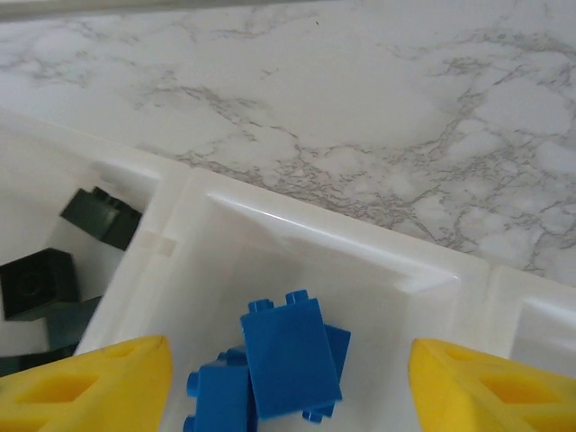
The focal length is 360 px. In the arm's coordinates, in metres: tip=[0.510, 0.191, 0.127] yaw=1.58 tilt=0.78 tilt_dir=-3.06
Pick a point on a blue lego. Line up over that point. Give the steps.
Blue lego: at (289, 355)
Spot straight below the gripper: (298, 352)
Gap right in the picture ≈ -0.003 m
Gap up in the picture ≈ 0.000 m
Picture right, in the arm's axes = (cos(yaw), sin(yaw)) = (cos(1.58), sin(1.58)) = (-0.009, 1.000)
Picture up, in the arm's axes = (-sin(yaw), cos(yaw)) = (-1.000, -0.009)
Move = gap right * picture right + gap up * picture up = -0.003 * (-0.009, 1.000) + 0.000 * (-1.000, -0.009) = (0.000, -0.003) m
Goal = tip + move = (0.510, 0.191) + (0.000, -0.003) = (0.510, 0.188) m
Distance to move = sqrt(0.000^2 + (-0.003)^2) = 0.003 m
Lined up before the move (within 0.02 m)? 0.003 < 0.02, so yes
